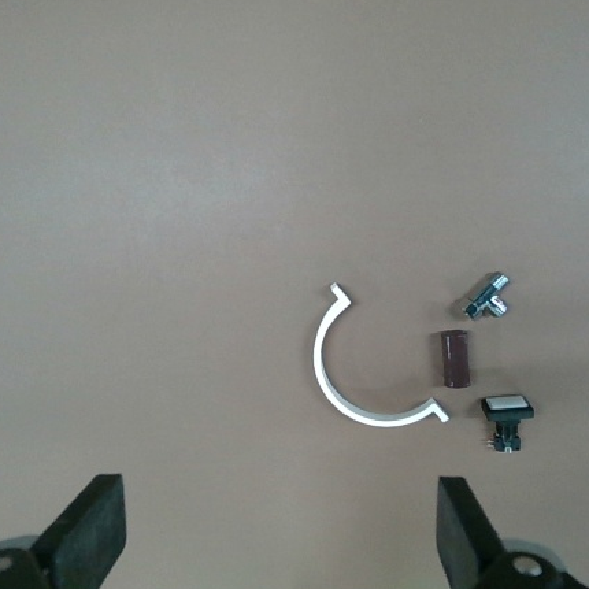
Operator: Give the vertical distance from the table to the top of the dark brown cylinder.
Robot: 2.4 cm.
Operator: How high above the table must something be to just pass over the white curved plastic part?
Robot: 2.5 cm.
